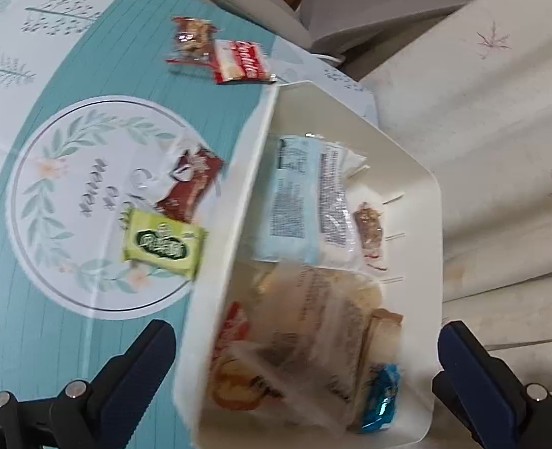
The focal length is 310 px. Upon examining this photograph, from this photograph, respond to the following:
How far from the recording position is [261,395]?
233 millimetres

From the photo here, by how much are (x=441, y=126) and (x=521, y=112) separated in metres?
0.13

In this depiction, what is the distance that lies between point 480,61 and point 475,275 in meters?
0.30

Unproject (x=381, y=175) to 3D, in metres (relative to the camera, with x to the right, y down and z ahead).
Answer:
(0.141, -0.067, 0.400)

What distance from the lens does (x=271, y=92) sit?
0.27 metres

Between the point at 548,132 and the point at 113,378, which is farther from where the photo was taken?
the point at 548,132

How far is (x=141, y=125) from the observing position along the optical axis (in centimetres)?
27.7

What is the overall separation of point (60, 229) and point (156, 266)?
93 millimetres

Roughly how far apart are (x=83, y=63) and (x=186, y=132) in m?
0.15

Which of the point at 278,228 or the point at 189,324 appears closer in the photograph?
the point at 189,324

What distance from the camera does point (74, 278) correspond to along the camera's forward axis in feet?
0.70

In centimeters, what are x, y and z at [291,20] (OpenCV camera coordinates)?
(1.8, -33.2, 43.1)

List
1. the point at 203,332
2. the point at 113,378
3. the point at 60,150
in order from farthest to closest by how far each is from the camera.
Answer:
the point at 60,150 → the point at 203,332 → the point at 113,378

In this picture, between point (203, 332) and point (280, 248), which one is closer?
point (203, 332)

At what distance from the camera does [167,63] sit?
12.15 inches

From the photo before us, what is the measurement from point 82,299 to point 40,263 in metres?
0.05

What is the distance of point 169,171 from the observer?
281mm

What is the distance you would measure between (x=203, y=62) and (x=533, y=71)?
41.9 cm

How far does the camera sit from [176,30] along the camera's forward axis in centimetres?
32.5

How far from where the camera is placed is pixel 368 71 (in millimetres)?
538

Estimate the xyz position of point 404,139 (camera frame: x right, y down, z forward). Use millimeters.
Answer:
(207, -140, 465)

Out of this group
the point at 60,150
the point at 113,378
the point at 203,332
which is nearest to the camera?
the point at 113,378

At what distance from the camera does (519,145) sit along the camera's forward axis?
26.9 centimetres
